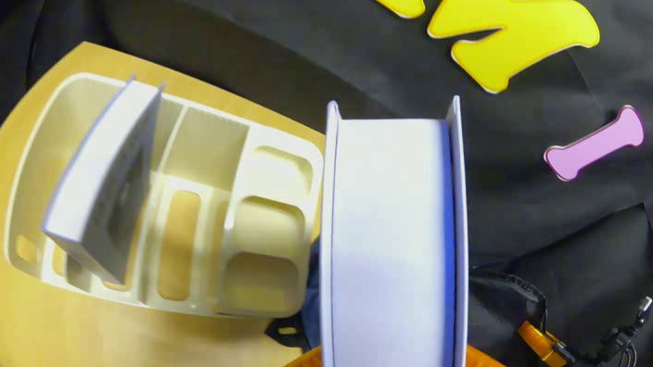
What is the depth value of the point at (529, 308)?
Answer: 32.3cm
What is the depth value of the point at (626, 295)?
Answer: 46.3cm
What is the depth value of the point at (529, 293)?
Answer: 33.0cm
What is the depth value of the point at (166, 86)?
Answer: 47.3cm
What is the depth value of the point at (481, 178)?
Answer: 60.9cm
What is the depth value of the point at (311, 193)?
Answer: 33.2cm
